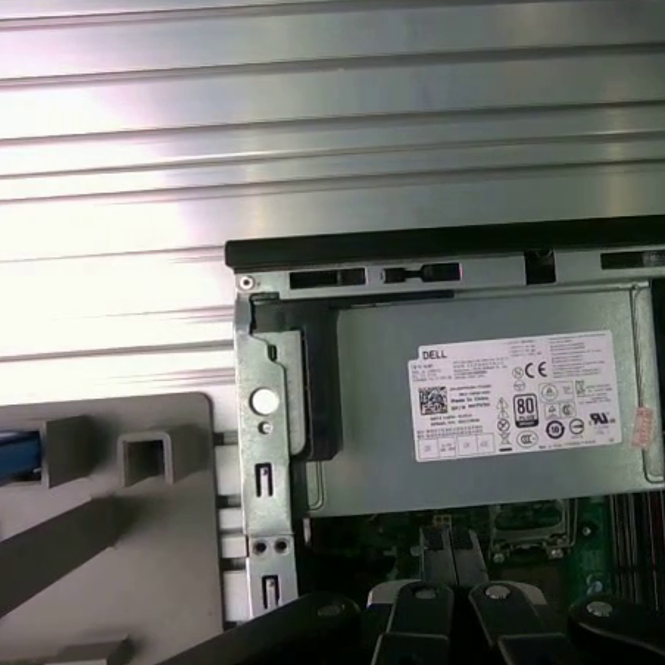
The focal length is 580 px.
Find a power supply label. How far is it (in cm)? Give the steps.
Location: (524, 395)
Edges: (412, 405), (616, 387)
Apparent size = sqrt((616 - 412)**2 + (405 - 387)**2) = 205 px
Real size ~ 7.7 cm
Distance from the camera = focal length * real size / apparent size = 580 * 7.7 / 205 = 21.8 cm
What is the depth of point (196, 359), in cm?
37.2
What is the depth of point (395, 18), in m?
0.39
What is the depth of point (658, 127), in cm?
38.8
